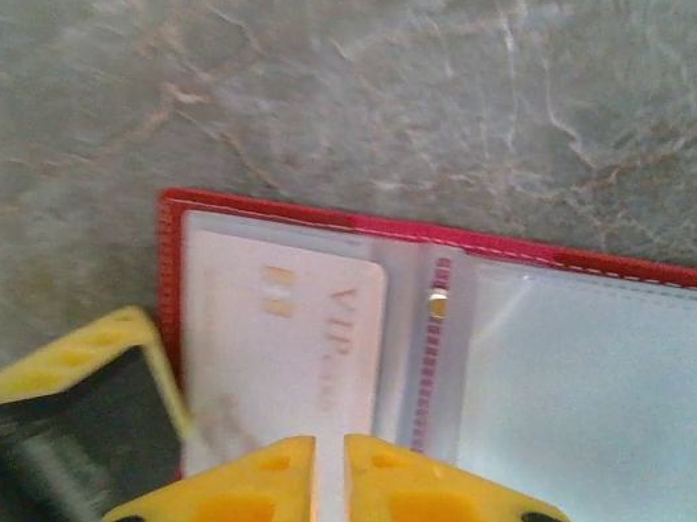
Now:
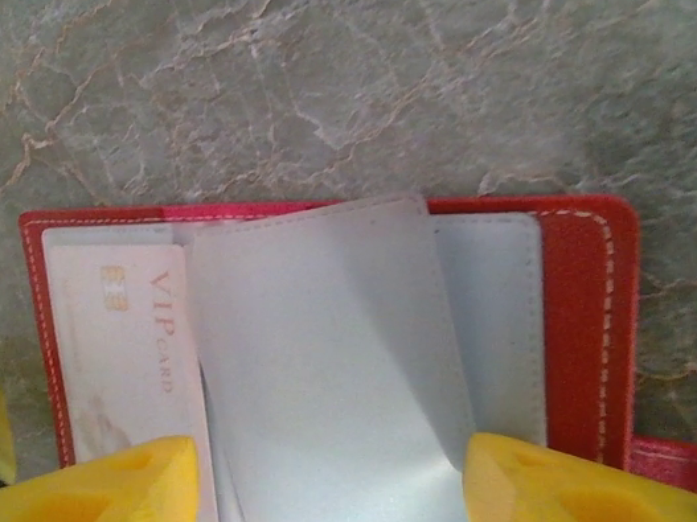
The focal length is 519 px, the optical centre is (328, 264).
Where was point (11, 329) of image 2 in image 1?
[104, 291]
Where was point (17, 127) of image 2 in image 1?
[160, 74]
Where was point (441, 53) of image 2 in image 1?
out of view
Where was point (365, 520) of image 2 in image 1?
out of view
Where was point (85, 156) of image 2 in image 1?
[247, 121]
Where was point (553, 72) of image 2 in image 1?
out of view
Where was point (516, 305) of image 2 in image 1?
out of view
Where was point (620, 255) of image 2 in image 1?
out of view
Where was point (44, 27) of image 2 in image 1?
out of view
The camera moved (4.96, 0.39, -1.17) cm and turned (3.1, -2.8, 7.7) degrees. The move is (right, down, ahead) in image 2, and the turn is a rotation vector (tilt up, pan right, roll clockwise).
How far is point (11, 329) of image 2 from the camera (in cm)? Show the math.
Match in image 1: (104, 291)
Lens distortion: small
Without the rotation = (104, 291) rotated by (-3.1, 2.8, -7.7) degrees = (140, 346)
Shift in x = 140 − 11 = 129 px
Pixels from centre = 140 − 328 = -188 px
Depth = (focal length × move right − pixels from centre × move ahead) / shift = (519 × 4.96 − (-188) × (-1.17)) / 129 = (2574.24 − 219.96) / 129 = 2354.28 / 129 = 18.3 cm
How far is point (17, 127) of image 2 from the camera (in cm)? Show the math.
Match in image 1: (160, 74)
Lens distortion: small
Without the rotation = (160, 74) rotated by (-3.1, 2.8, -7.7) degrees = (169, 129)
Shift in x = 169 − 17 = 152 px
Pixels from centre = 169 − 328 = -159 px
Depth = (focal length × move right − pixels from centre × move ahead) / shift = (519 × 4.96 − (-159) × (-1.17)) / 152 = (2574.24 − 186.03) / 152 = 2388.21 / 152 = 15.7 cm
